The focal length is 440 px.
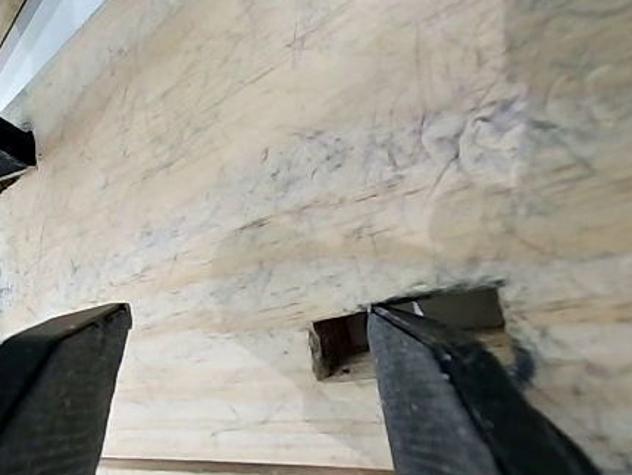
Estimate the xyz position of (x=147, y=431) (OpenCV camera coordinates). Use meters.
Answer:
(-0.054, 0.062, 0.131)

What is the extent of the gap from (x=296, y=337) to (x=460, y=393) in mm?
53

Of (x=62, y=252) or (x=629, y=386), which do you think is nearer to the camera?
(x=629, y=386)

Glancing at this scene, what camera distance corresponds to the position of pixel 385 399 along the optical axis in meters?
0.084

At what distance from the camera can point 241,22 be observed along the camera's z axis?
0.396ft

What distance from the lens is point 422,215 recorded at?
0.096 metres

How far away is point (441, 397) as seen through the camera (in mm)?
65

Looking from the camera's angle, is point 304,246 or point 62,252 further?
point 62,252

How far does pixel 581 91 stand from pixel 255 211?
69mm

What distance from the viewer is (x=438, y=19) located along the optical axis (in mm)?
97

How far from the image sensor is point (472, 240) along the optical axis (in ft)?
0.301

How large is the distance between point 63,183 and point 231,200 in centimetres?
8.5

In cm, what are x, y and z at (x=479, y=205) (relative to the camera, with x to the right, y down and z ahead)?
(3.1, -0.6, 9.1)

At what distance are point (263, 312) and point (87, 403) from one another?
5.0cm

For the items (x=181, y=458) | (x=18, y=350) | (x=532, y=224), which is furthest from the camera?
(x=181, y=458)

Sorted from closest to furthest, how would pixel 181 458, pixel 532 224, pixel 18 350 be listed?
pixel 18 350, pixel 532 224, pixel 181 458

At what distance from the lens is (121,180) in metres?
0.144

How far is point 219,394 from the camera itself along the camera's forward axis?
0.119 meters

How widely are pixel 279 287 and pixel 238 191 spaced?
0.028m

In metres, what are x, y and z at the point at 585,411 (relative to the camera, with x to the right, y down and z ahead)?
(0.044, 0.029, 0.077)

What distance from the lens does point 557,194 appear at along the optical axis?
8.6 cm

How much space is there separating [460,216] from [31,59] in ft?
0.674

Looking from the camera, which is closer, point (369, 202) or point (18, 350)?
point (18, 350)
